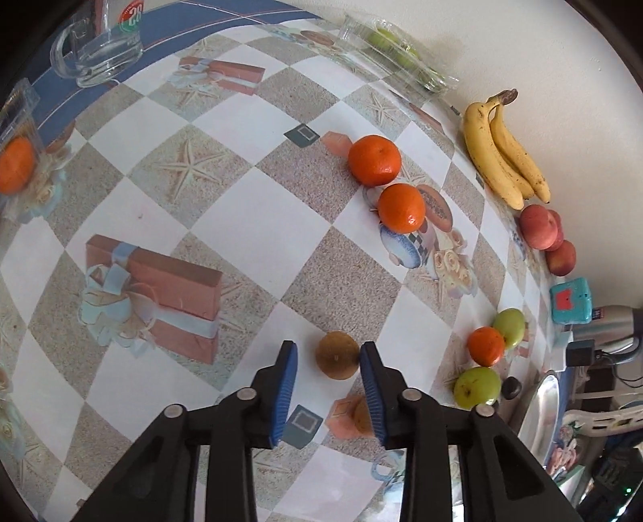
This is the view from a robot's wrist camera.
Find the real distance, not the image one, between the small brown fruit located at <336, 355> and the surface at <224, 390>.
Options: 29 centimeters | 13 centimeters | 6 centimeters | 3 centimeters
6 centimeters
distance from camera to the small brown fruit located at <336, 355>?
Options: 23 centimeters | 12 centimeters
12 centimeters
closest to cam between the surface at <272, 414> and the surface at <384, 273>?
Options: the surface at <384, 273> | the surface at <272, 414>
the surface at <272, 414>
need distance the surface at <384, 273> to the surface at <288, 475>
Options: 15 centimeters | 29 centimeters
15 centimeters
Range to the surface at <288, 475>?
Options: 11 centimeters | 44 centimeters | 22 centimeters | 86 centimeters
11 centimeters
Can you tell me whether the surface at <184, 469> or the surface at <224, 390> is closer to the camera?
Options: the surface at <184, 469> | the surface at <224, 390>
the surface at <184, 469>
